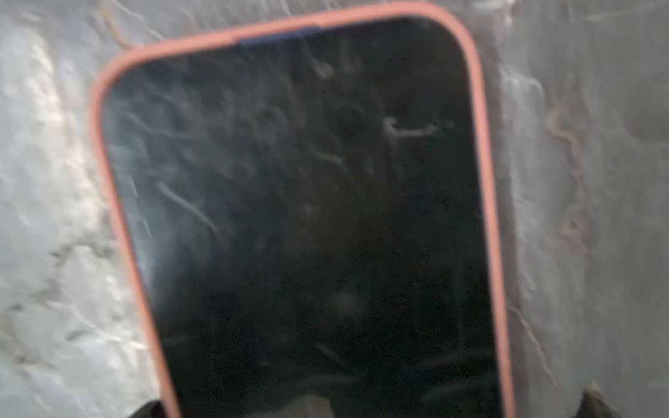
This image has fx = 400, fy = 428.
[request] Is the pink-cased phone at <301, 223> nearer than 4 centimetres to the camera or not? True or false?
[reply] False
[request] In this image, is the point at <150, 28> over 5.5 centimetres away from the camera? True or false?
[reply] True
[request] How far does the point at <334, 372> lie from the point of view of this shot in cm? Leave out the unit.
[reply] 9.0
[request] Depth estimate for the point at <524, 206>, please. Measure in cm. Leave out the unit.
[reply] 9.2
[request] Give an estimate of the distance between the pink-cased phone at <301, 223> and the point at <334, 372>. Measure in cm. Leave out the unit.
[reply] 3.2
